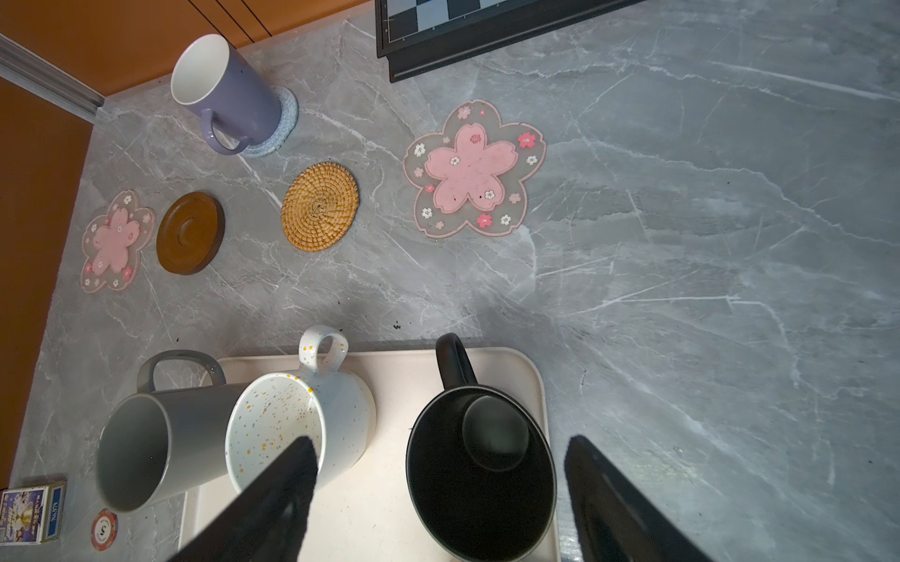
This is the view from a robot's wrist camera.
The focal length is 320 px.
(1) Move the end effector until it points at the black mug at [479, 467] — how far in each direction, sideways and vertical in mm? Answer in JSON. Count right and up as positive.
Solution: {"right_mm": 37, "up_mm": -171}
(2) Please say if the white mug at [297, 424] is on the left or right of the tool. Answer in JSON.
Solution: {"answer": "left"}
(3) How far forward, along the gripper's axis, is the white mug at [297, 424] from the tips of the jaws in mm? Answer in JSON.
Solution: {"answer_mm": 154}
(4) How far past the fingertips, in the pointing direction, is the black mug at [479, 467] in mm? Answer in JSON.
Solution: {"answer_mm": 107}
